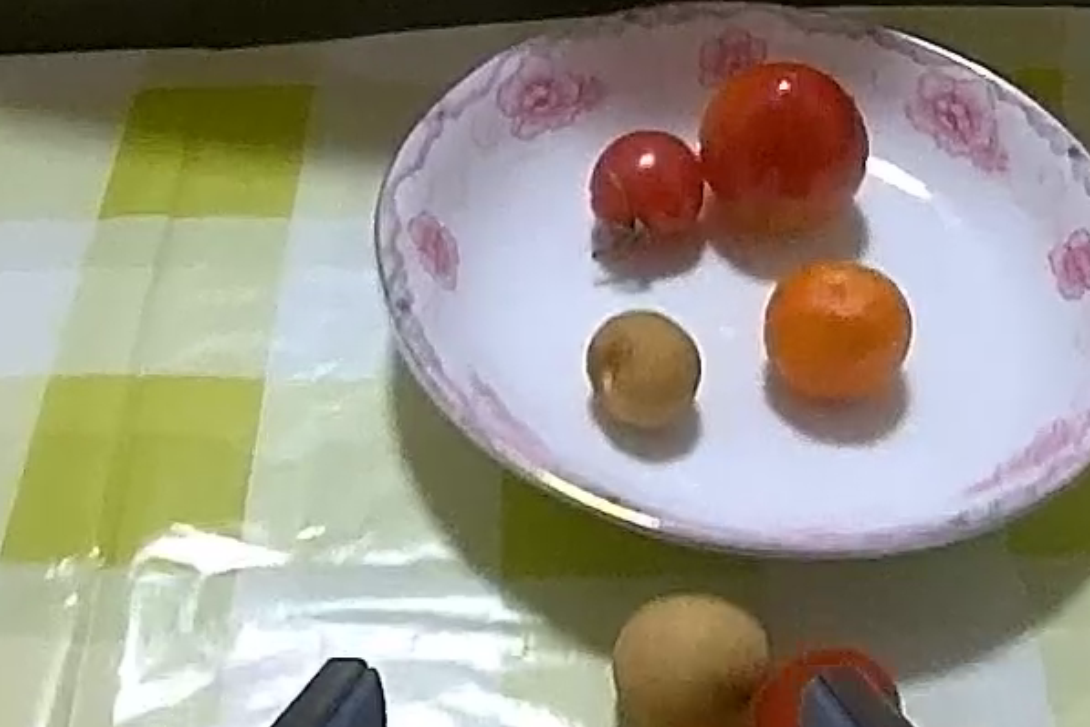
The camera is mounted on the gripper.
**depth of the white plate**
266 mm

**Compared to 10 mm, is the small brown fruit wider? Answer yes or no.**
yes

